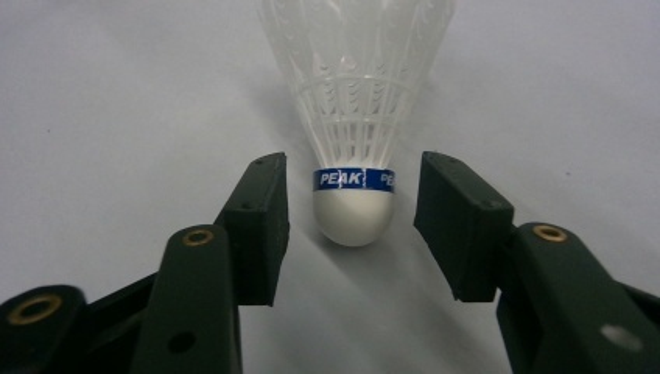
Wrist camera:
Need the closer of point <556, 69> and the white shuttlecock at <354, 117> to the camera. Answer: the white shuttlecock at <354, 117>
